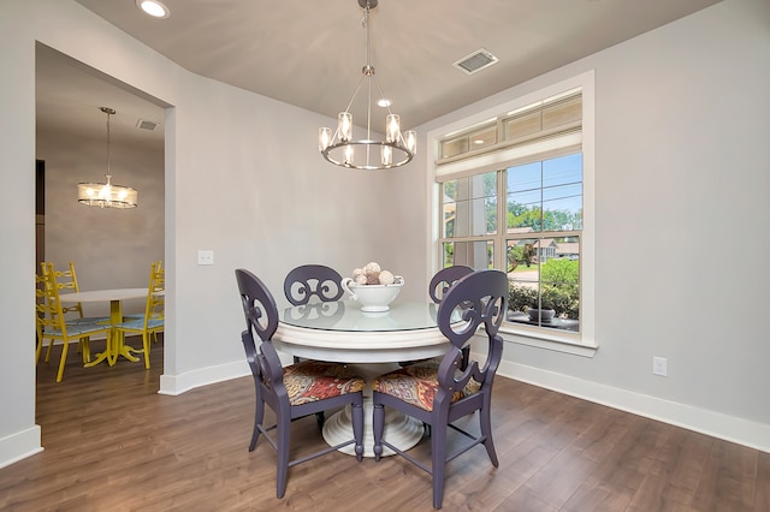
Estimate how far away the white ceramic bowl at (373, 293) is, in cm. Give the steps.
Edge pixels: (342, 285), (404, 283)
Physical span ~ 37.9 cm
Span in pixels = sqrt((404 - 342)**2 + (285 - 283)**2) = 62 px
Focal length ~ 350 px
Distance from the camera = focal length * physical span / span in pixels = 350 * 37.9 / 62 = 214.0 cm
